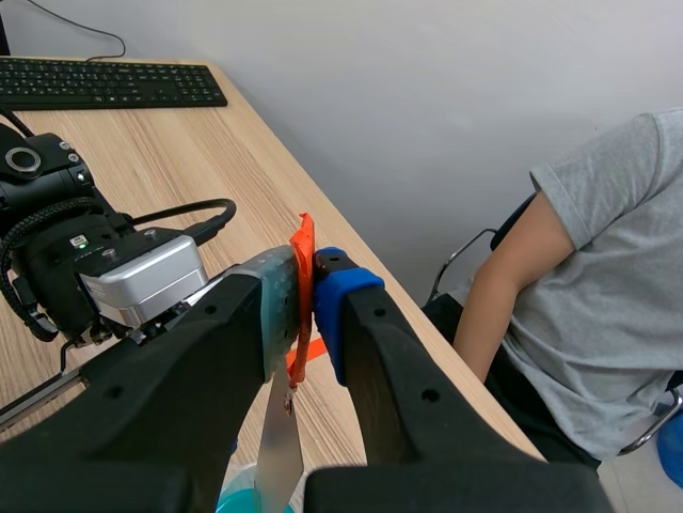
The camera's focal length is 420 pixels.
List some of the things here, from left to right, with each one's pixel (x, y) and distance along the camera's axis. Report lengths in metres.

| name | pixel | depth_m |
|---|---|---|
| black keyboard | [25, 83] | 0.600 |
| blue plastic object | [329, 293] | 0.107 |

